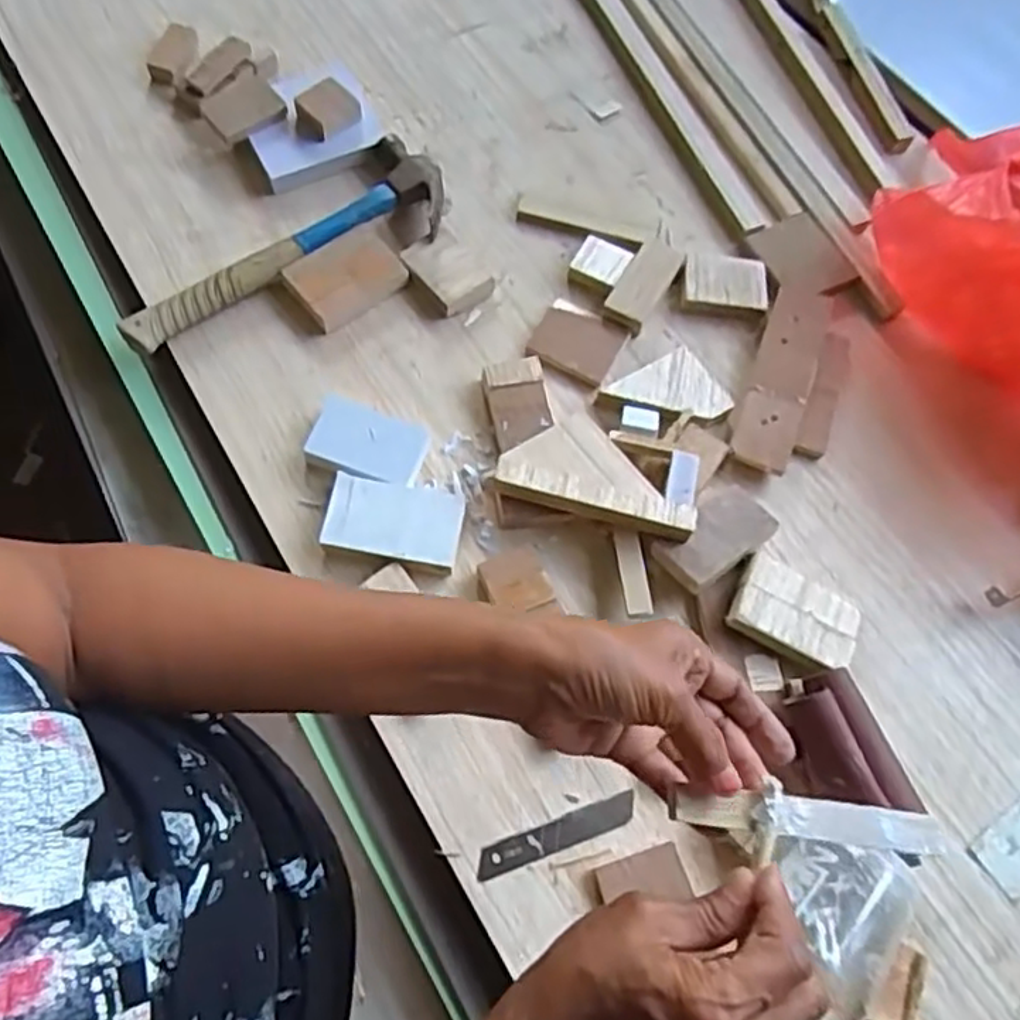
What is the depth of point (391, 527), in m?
0.548
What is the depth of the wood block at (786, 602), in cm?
54.2
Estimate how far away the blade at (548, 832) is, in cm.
49.8
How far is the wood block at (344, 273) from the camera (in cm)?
65.4
